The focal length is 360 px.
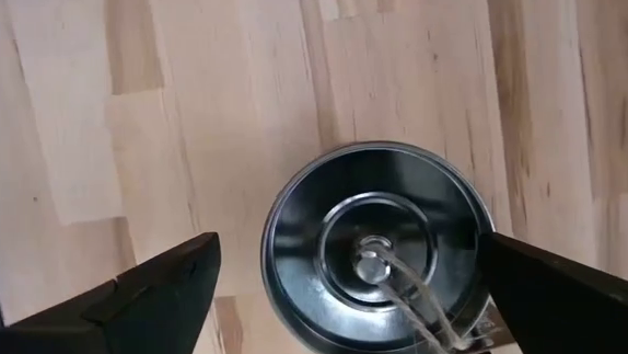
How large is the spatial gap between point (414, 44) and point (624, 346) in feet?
0.536

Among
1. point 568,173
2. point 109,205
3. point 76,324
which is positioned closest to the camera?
point 76,324

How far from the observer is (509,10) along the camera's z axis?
0.183m

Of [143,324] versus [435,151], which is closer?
[143,324]

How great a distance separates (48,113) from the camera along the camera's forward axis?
0.689ft

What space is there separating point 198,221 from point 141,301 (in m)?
0.145

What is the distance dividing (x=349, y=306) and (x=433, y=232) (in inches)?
1.49

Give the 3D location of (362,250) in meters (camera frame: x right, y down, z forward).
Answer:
(0.017, 0.025, 0.119)

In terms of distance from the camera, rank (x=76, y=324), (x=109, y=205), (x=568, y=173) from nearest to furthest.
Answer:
1. (x=76, y=324)
2. (x=568, y=173)
3. (x=109, y=205)

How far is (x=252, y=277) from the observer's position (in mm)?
209

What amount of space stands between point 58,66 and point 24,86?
2.4 cm

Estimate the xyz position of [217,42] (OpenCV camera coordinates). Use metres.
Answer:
(-0.053, -0.074, 0.198)

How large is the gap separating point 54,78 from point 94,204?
76mm

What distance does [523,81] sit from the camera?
0.185 meters

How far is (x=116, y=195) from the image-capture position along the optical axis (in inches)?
8.31

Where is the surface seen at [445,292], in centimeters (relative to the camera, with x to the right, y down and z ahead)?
(4.4, 3.8, 11.6)

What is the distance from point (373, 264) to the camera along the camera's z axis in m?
0.117

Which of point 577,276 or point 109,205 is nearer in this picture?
point 577,276

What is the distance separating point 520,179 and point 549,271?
13.0 centimetres

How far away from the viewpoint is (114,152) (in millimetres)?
209

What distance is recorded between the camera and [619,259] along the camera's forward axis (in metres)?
0.189

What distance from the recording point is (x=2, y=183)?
216mm

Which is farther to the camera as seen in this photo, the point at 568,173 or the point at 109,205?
the point at 109,205
